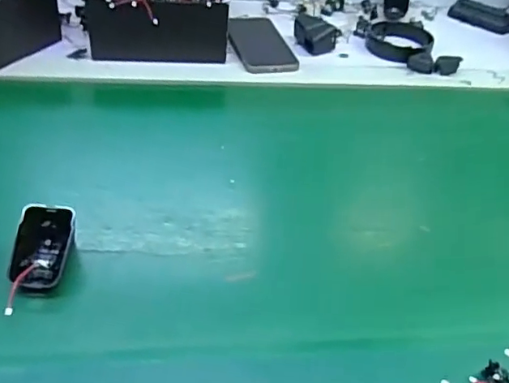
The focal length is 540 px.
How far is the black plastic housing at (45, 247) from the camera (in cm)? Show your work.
Opposite edges: (49, 205), (30, 293)
Real size parallel to the image plane ≈ 7.4 cm
Size in the image = √((49 - 30)² + (293 - 205)²) = 90 px
Distance from the camera = focal length × real size / size in the image = 540 × 7.4 / 90 = 44.4 cm
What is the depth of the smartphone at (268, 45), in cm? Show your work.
Opposite edges: (229, 18), (298, 68)
Real size parallel to the image plane ≈ 12.4 cm
Size in the image = √((298 - 229)² + (68 - 18)²) = 85 px
Distance from the camera = focal length × real size / size in the image = 540 × 12.4 / 85 = 78.8 cm
